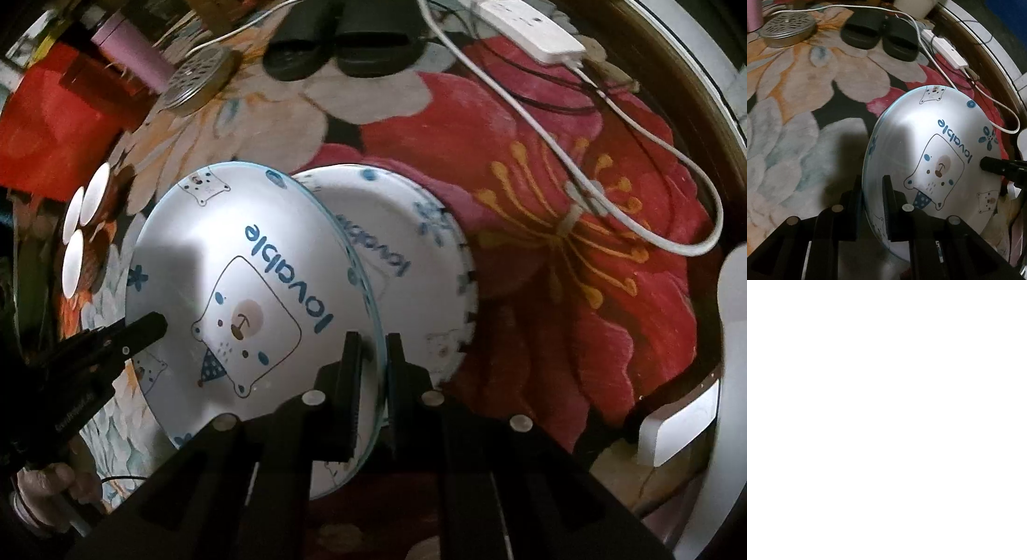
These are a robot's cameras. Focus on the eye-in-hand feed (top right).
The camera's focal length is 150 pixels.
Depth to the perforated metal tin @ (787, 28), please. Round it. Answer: 20 centimetres
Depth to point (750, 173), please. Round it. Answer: 14 centimetres
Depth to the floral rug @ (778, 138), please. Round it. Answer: 17 centimetres
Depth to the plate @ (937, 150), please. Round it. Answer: 16 centimetres
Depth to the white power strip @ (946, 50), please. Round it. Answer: 40 centimetres
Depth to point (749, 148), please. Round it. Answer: 15 centimetres
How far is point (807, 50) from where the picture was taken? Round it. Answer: 24 centimetres
